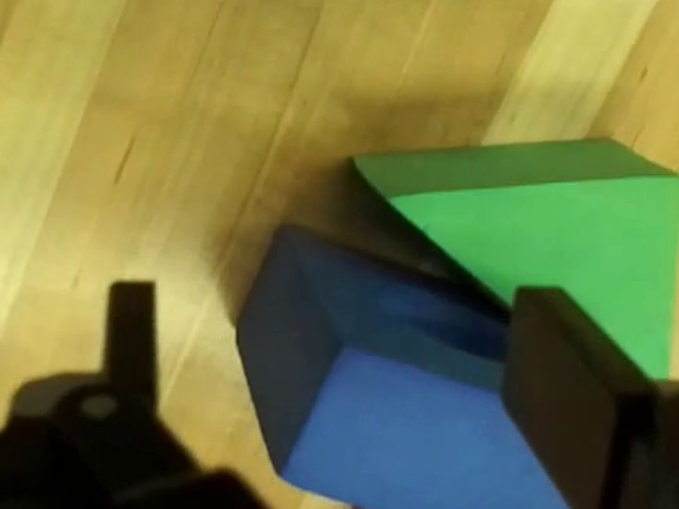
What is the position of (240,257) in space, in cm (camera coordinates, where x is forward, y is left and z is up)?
(28.8, 2.8, -0.1)

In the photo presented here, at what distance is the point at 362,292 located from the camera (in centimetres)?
25.2

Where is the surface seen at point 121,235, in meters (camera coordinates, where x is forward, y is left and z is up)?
(0.277, 0.060, 0.005)

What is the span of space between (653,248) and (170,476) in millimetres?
188

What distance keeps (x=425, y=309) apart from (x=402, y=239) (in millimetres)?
41

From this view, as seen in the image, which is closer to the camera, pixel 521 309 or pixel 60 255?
pixel 521 309

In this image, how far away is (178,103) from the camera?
26.8cm

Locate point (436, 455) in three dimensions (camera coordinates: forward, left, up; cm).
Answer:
(23.3, -2.0, -4.4)

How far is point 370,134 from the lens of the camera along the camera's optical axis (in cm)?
28.3

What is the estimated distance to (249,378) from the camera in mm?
266

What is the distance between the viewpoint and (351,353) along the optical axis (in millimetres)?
221

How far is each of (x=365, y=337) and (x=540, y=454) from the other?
69mm

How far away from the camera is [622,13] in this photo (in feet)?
0.944

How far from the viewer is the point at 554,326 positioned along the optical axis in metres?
0.160

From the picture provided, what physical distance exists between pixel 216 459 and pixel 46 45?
0.134 meters

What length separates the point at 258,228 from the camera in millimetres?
286

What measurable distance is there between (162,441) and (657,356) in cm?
19.3

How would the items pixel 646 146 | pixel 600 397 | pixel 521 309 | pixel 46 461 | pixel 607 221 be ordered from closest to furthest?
pixel 46 461, pixel 600 397, pixel 521 309, pixel 607 221, pixel 646 146

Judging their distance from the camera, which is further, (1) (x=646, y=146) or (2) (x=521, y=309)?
(1) (x=646, y=146)

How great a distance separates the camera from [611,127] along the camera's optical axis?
11.77 inches

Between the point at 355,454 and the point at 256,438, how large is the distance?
8.5 cm

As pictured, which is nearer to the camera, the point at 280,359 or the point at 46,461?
the point at 46,461

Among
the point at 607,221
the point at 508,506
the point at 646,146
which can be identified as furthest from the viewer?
the point at 646,146
